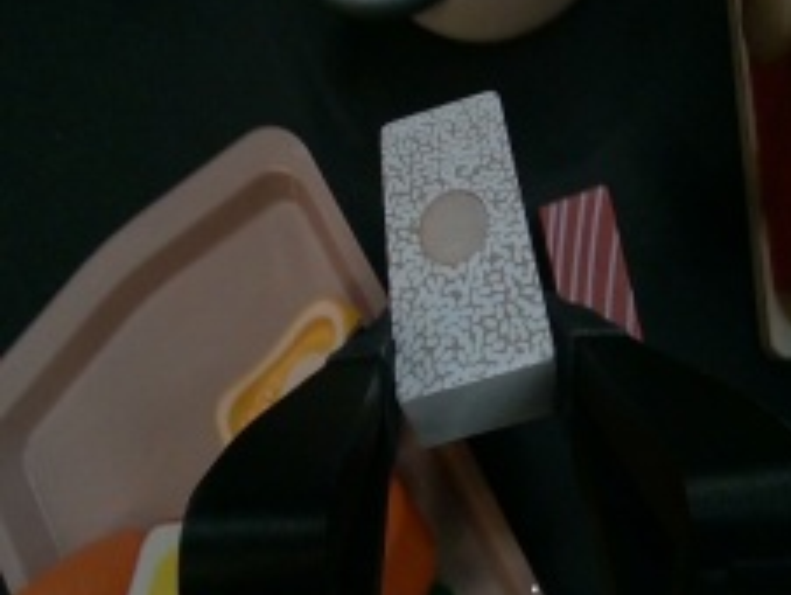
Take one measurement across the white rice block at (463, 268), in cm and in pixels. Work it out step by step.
True size: about 3.4 cm
Opposite edges: (390, 284), (534, 253)
Apparent size = sqrt((534 - 390)^2 + (284 - 253)^2) = 147 px
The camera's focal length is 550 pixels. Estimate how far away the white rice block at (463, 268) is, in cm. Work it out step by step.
Depth = focal length * true size / apparent size = 550 * 3.4 / 147 = 12.7 cm
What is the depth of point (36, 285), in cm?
20.7
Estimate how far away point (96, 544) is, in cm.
18.3
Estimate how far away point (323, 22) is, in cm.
21.7
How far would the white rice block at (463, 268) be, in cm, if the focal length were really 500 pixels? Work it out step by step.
Depth = focal length * true size / apparent size = 500 * 3.4 / 147 = 11.6 cm
